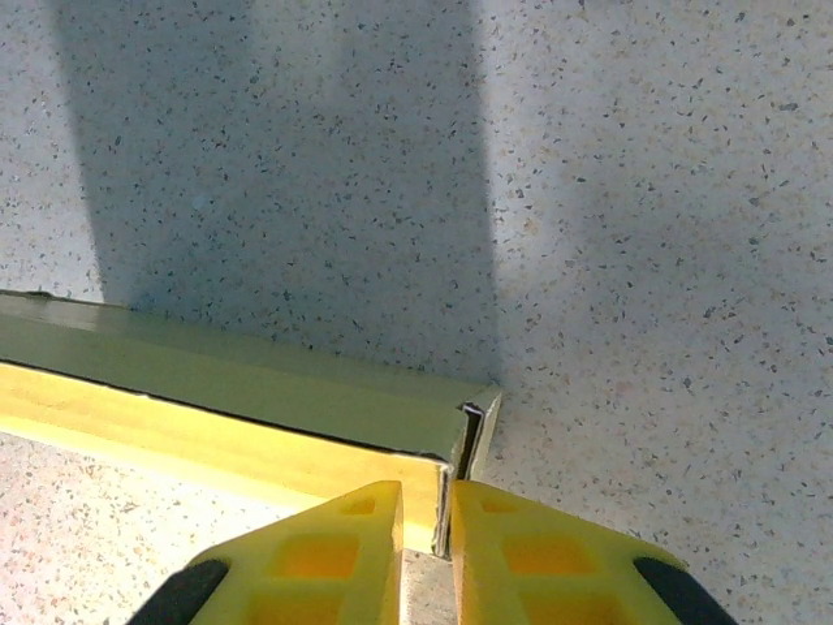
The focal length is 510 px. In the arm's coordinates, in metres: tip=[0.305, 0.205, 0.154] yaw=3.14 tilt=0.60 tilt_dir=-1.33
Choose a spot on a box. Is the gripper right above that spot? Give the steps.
Box: at (284, 426)
Where the gripper would land: (433, 495)
Offset right in the image ≈ -0.032 m
Offset up in the image ≈ 0.013 m
Image right, in the arm's axes = (cos(yaw), sin(yaw)) = (cos(3.14), sin(3.14)) = (-1.000, 0.002)
Image up, in the arm's axes = (-sin(yaw), cos(yaw)) = (-0.002, -1.000)
Move = offset right × image right + offset up × image up = -0.032 × (-1.000, 0.002) + 0.013 × (-0.002, -1.000) = (0.032, -0.013) m
Target = tip + move = (0.305, 0.205) + (0.032, -0.013) = (0.337, 0.192) m
Distance to move = √(0.032² + (-0.013)²) = 0.035 m
Lined up (within 0.02 m)? 0.035 ≥ 0.02, so no
